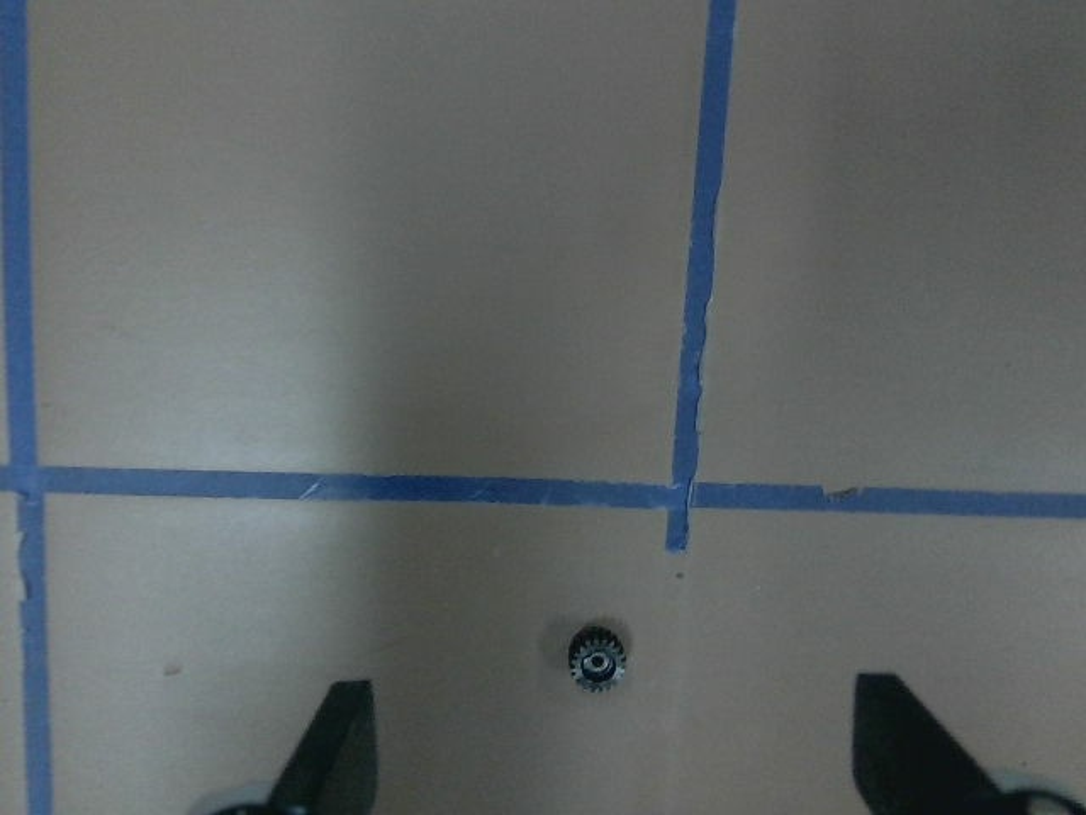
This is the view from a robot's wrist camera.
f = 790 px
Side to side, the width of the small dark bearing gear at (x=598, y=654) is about 2.1 centimetres.
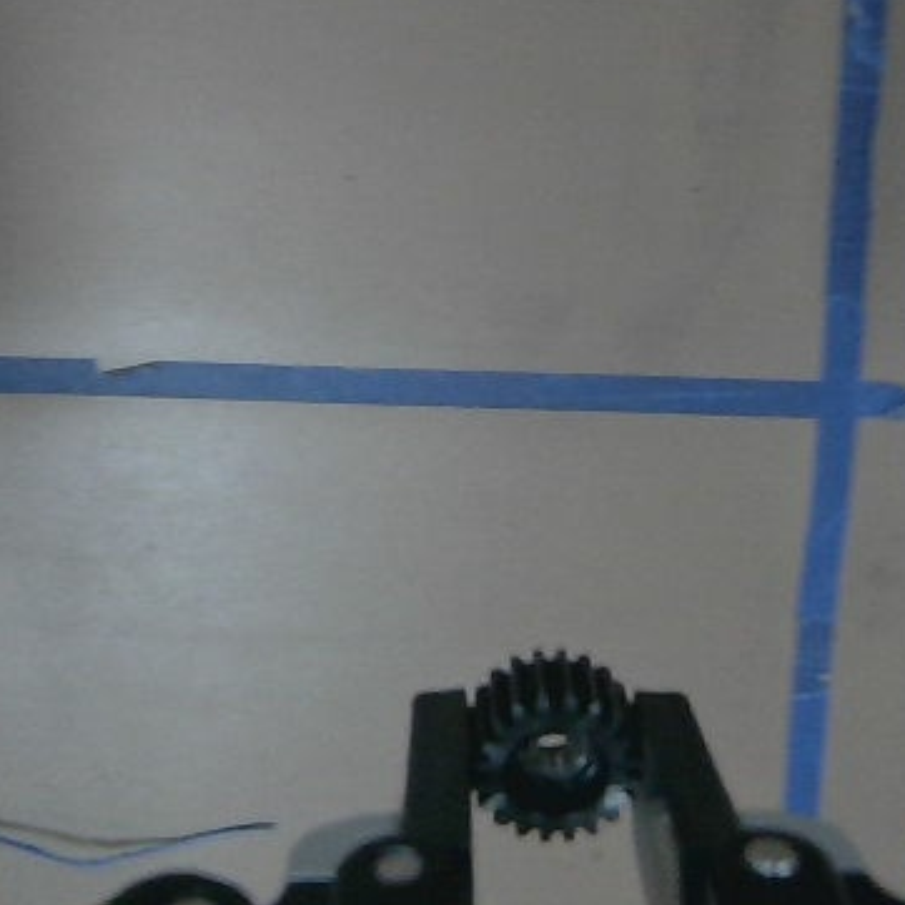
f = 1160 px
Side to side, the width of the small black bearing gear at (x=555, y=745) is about 2.0 centimetres.
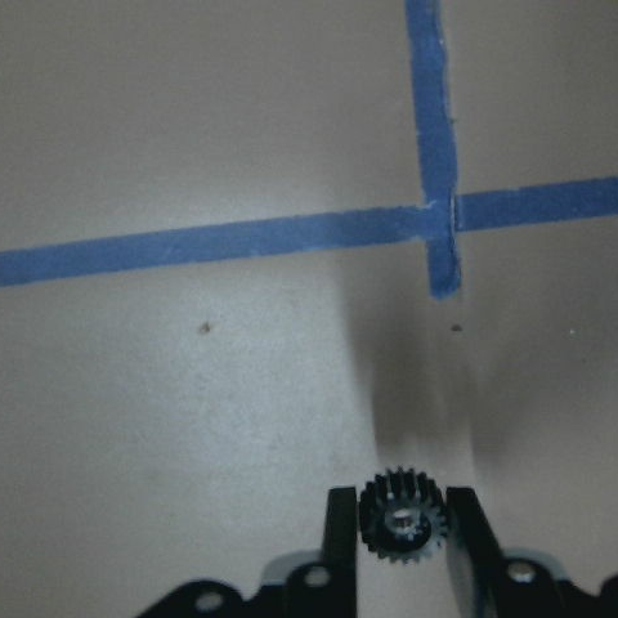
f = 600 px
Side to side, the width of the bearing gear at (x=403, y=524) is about 2.1 centimetres.
